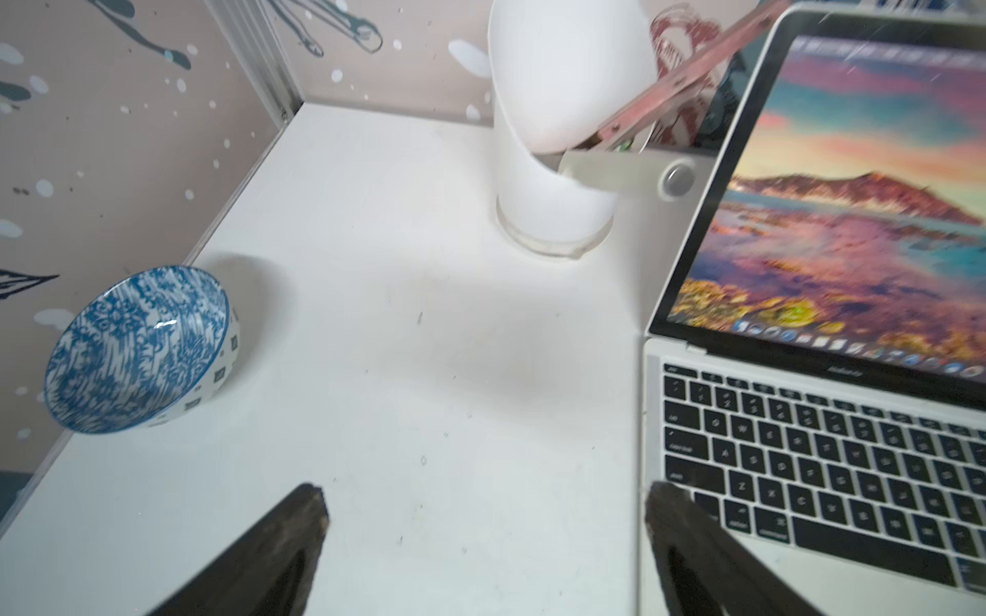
The remaining forward travel before the fingers are even with the laptop is 158 mm.
The off-center distance of the laptop from the gripper centerline is 249 mm right.
Along the tool axis, the blue patterned bowl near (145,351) sits beyond the tool tip by 170 mm.
